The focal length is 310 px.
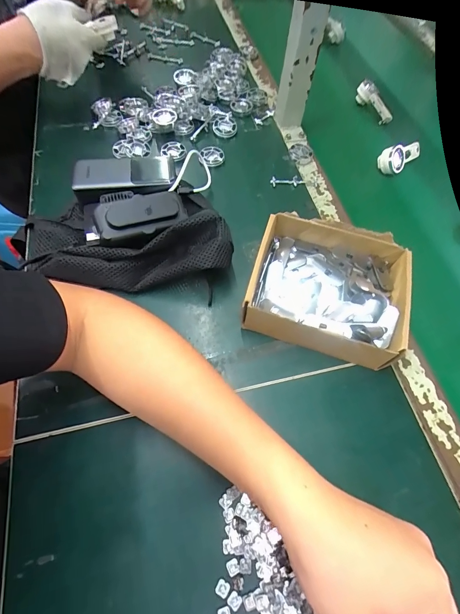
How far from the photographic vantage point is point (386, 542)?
0.637ft

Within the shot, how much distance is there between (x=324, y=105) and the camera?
53.5cm

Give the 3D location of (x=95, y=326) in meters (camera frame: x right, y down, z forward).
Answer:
(-0.113, 0.016, 0.258)

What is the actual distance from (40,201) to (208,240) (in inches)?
11.40

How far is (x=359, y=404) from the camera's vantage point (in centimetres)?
32.3

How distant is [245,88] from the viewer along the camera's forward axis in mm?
593

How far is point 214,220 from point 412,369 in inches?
11.06

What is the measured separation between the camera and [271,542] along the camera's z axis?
0.878ft

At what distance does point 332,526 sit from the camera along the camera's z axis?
7.99 inches

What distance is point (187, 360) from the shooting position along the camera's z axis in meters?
0.265

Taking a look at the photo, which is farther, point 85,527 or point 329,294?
point 329,294

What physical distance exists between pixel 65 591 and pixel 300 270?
375 mm

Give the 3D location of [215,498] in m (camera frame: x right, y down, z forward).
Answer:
(-0.014, 0.177, 0.285)

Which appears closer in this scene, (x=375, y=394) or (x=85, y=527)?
(x=85, y=527)

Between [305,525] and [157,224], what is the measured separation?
1.056 ft

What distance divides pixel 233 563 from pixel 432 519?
186 mm

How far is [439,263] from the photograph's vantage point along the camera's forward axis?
499 mm

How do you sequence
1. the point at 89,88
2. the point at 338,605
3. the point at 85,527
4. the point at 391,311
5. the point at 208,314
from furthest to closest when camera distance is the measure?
the point at 89,88 > the point at 208,314 > the point at 391,311 > the point at 85,527 > the point at 338,605

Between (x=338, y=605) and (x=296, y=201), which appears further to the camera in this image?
(x=296, y=201)

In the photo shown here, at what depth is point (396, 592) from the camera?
0.599 ft

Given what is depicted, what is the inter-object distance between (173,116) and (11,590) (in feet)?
1.993

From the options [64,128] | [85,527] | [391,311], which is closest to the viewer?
[85,527]

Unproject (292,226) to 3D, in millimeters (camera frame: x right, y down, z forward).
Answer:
(78, -101, 387)
